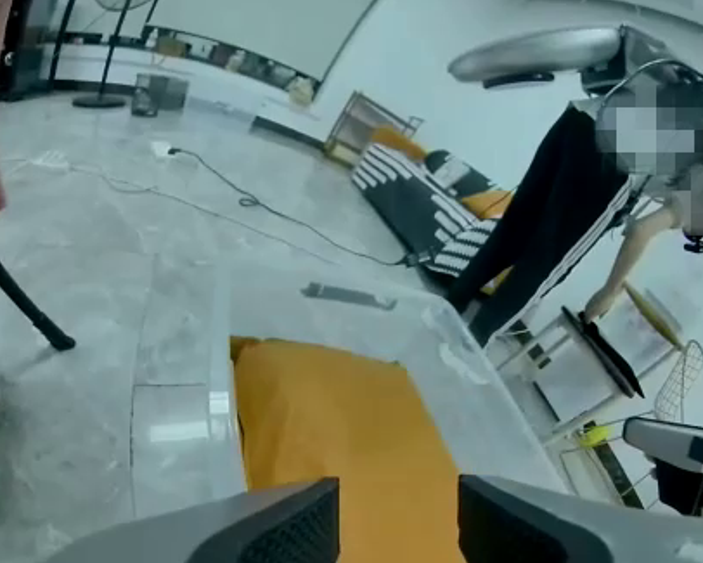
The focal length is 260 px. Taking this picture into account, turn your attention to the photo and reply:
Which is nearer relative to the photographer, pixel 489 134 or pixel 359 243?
pixel 359 243

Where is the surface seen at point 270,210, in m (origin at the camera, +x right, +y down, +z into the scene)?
(-0.348, -0.311, 1.174)

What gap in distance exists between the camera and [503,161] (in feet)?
5.992

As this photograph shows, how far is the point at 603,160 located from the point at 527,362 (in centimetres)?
118.1

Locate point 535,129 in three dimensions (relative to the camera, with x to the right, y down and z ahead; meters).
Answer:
(1.281, -1.227, 1.624)

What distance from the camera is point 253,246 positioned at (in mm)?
907

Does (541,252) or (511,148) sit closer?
(541,252)

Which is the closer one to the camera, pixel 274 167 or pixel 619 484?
pixel 619 484

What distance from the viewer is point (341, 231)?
135.4 centimetres

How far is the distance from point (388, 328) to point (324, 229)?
85.2cm

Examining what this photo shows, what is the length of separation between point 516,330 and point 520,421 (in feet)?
4.621

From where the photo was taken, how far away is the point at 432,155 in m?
2.374

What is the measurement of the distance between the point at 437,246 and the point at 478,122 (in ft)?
5.316

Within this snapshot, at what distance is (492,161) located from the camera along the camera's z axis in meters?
1.911

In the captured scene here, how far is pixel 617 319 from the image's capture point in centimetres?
81.9

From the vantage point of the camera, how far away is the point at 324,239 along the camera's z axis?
46.62 inches

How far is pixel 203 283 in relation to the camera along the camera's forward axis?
68.1 cm

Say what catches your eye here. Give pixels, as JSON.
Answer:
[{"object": "pillow", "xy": [357, 470]}]
